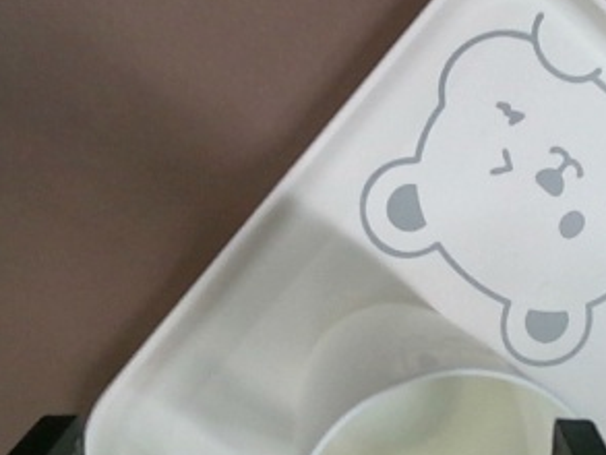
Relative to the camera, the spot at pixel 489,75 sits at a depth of 0.25 m.
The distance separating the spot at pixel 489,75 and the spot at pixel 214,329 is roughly 0.12 m.
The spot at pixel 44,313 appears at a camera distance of 0.26 m.
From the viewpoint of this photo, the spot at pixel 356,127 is 0.25 m away.
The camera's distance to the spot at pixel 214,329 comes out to 0.26 m.
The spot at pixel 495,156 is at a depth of 0.25 m.
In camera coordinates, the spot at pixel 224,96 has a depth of 0.25 m.
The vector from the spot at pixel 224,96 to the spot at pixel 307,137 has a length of 0.03 m.
